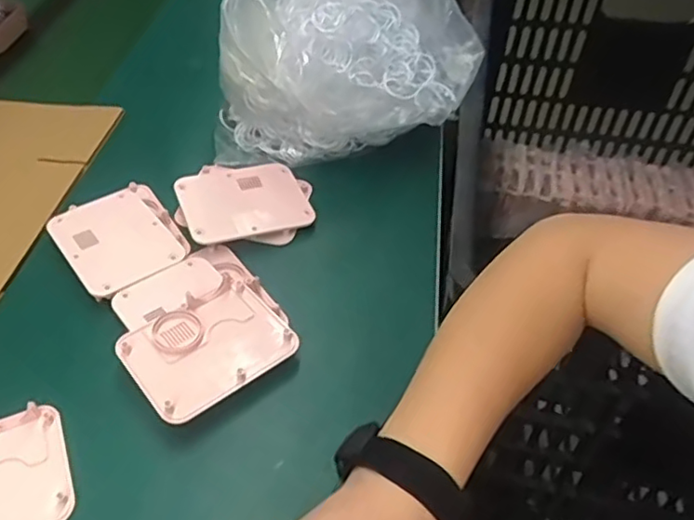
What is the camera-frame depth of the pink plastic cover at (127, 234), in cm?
59.3
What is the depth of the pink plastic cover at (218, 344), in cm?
49.4
